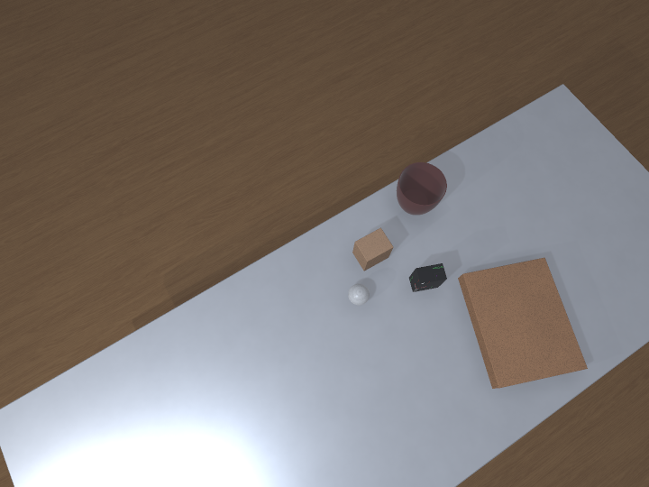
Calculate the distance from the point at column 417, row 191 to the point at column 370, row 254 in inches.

8.4

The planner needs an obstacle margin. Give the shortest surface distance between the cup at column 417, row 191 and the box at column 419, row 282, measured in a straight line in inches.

4.5

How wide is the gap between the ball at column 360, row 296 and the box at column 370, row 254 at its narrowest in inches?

1.3

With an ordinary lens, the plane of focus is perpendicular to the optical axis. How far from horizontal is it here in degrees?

19

